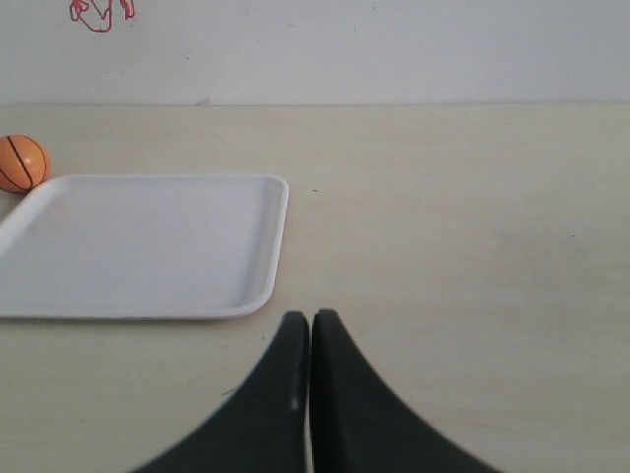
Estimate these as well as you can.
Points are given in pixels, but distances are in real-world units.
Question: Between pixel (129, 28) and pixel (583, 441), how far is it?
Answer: about 0.646 m

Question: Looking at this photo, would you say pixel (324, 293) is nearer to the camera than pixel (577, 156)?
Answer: yes

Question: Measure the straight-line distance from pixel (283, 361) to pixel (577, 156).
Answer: about 0.528 m

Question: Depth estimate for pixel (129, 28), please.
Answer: about 0.633 m

